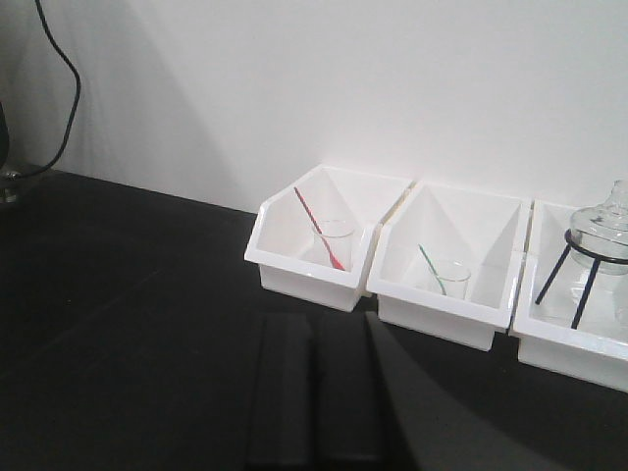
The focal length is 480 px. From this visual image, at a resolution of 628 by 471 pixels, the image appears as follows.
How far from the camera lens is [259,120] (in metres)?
0.783

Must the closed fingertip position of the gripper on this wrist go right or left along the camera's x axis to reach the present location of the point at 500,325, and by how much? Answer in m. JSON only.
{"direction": "right", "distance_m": 0.189}

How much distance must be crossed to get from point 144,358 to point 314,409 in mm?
482

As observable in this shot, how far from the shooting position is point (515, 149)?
0.638m

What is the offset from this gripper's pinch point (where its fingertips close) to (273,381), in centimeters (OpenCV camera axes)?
(-0.7, -0.1, -3.3)

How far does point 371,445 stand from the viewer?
6.9 centimetres

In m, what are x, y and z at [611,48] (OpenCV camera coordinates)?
(0.336, -0.194, 0.552)

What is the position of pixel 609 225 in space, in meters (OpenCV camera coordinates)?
(0.298, 0.005, 0.493)

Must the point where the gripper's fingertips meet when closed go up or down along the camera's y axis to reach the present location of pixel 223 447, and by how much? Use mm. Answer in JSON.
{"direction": "down", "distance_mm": 165}

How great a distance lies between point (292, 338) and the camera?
0.101 meters

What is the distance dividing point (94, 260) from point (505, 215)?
58.4cm

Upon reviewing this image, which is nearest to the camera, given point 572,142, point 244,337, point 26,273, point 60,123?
point 244,337

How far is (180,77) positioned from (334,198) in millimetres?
333

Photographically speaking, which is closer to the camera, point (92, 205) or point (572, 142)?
point (572, 142)

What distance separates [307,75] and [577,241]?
1.391 feet

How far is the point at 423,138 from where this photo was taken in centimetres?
68.3

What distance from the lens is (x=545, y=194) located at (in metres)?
0.647

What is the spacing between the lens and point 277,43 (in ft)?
2.353

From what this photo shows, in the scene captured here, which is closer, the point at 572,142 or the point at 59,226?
the point at 572,142

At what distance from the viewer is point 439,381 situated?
1.622 ft

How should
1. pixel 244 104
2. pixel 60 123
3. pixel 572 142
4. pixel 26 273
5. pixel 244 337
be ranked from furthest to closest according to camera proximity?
pixel 60 123 → pixel 244 104 → pixel 26 273 → pixel 572 142 → pixel 244 337

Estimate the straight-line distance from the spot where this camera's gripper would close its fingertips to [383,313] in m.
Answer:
0.470

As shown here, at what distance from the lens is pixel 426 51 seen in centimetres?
63.6

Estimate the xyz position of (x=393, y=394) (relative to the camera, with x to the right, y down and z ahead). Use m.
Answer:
(0.014, 0.030, 0.084)

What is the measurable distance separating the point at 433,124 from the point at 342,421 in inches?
25.02

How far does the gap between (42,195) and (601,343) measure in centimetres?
92.1

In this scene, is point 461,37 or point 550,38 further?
point 461,37
